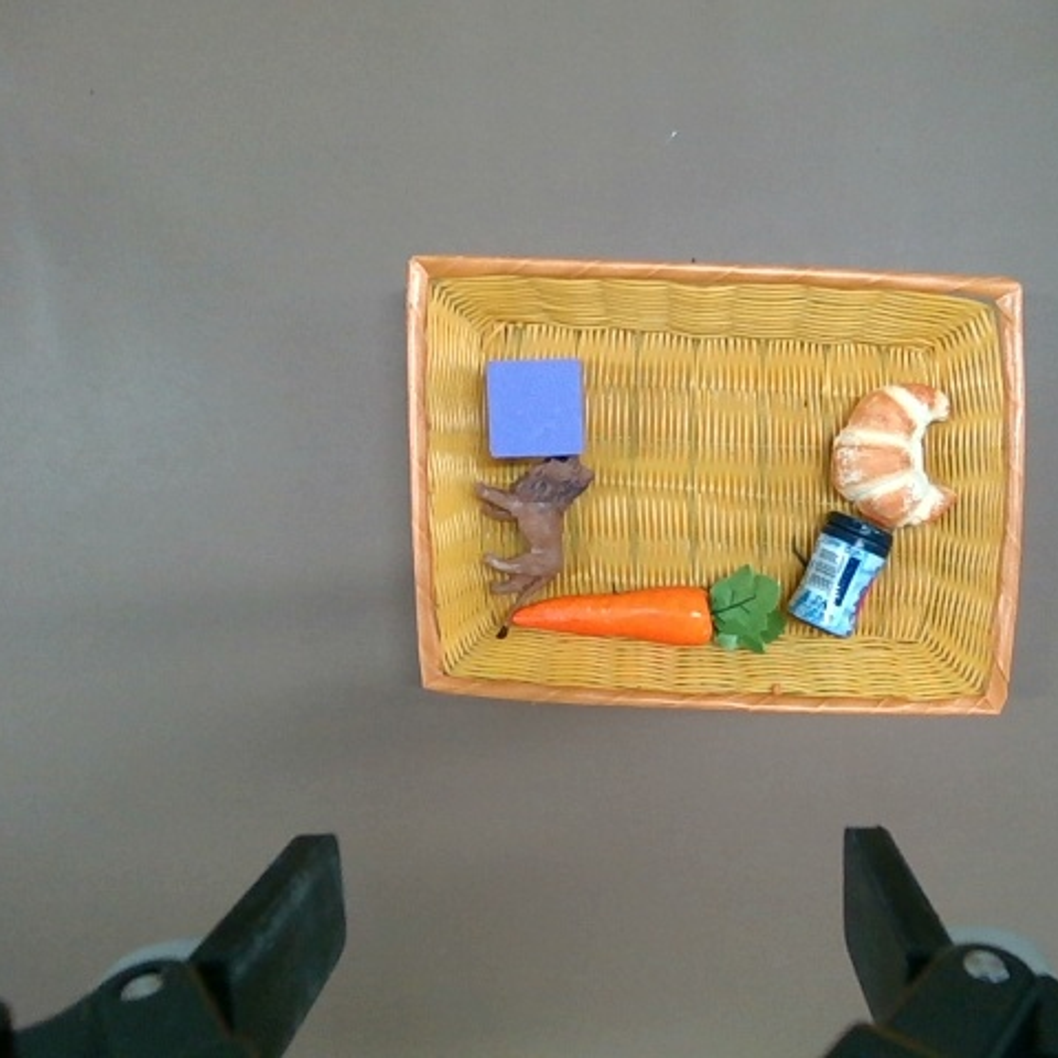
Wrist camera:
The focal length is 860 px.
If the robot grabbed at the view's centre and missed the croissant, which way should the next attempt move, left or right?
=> Right.
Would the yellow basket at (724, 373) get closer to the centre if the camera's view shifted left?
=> No.
